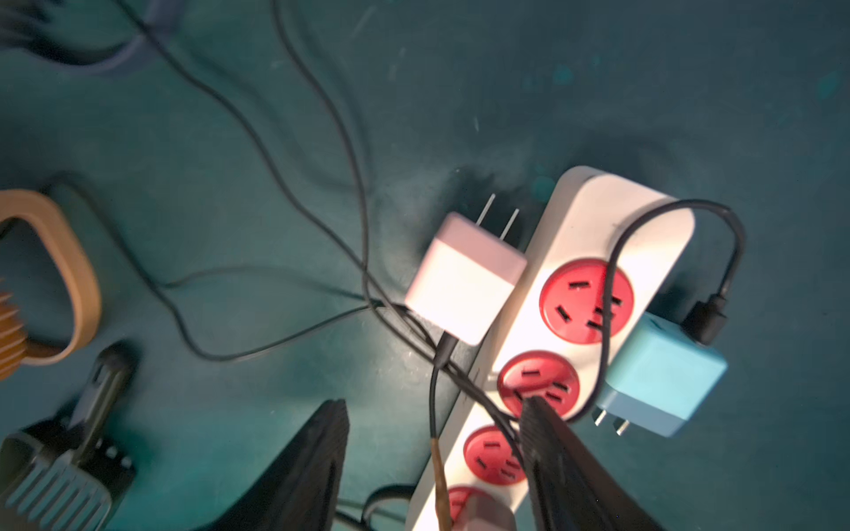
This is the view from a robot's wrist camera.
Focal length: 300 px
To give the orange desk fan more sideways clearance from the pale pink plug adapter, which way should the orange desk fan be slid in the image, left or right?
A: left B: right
A
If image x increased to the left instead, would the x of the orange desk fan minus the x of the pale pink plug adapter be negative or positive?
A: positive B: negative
A
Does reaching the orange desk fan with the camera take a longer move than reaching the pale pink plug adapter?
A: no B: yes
B
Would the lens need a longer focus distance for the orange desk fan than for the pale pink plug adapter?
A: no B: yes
B
